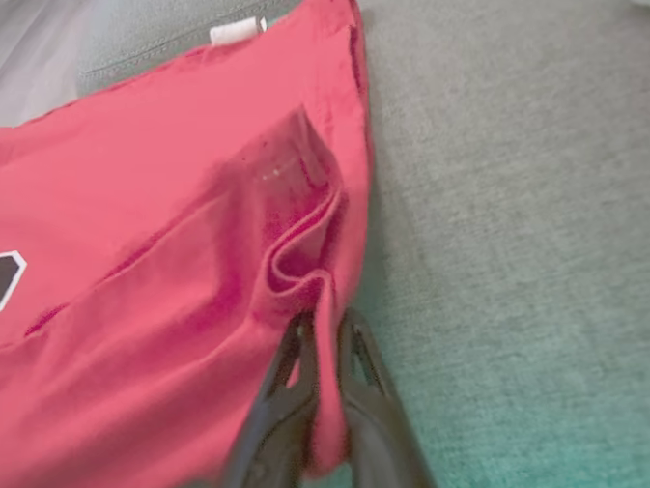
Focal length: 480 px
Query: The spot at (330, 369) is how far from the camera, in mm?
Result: 84
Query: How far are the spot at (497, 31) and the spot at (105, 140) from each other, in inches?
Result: 7.1
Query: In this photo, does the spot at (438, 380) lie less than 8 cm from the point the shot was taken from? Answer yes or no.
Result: No.
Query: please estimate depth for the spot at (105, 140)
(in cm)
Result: 23.5
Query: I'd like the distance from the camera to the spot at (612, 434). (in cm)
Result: 8.9
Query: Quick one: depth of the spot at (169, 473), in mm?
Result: 104
